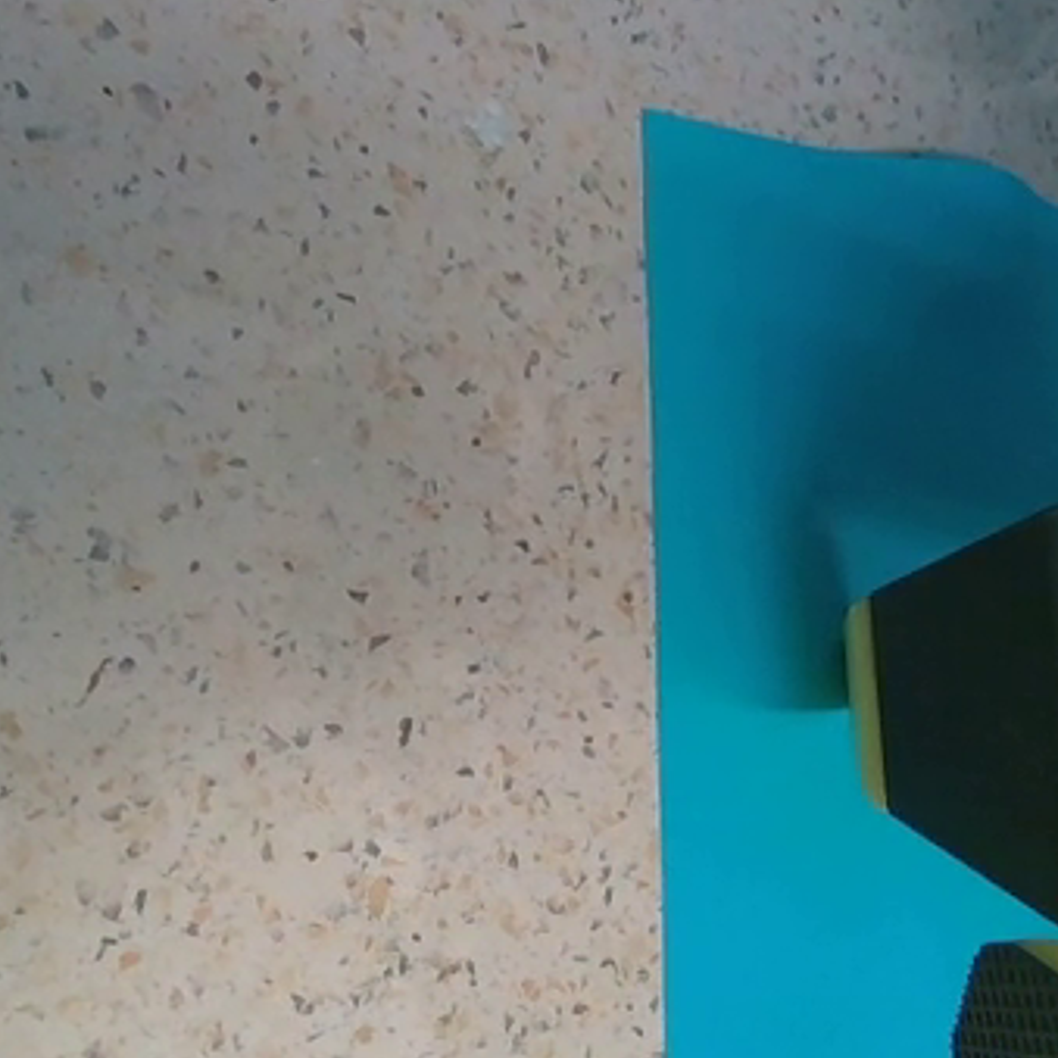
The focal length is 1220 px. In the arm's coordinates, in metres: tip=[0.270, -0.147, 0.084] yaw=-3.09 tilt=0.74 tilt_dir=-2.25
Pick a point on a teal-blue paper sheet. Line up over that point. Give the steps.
Teal-blue paper sheet: at (912, 357)
Going straight down, the gripper lands at: (80, 835)
Gap right in the picture ≈ 0.167 m
Gap up in the picture ≈ 0.080 m
Picture right, in the arm's axes = (cos(yaw), sin(yaw)) = (cos(-3.09), sin(-3.09)) = (-0.999, -0.052)
Picture up, in the arm's axes = (-sin(yaw), cos(yaw)) = (0.052, -0.999)
Move = gap right × picture right + gap up × picture up = 0.167 × (-0.999, -0.052) + 0.080 × (0.052, -0.999) = (-0.163, -0.089) m
Target = tip + move = (0.270, -0.147) + (-0.163, -0.089) = (0.107, -0.236) m
Distance to move = √((-0.163)² + (-0.089)²) = 0.186 m
Lined up before the move (within 0.02 m)? 0.186 ≥ 0.02, so no
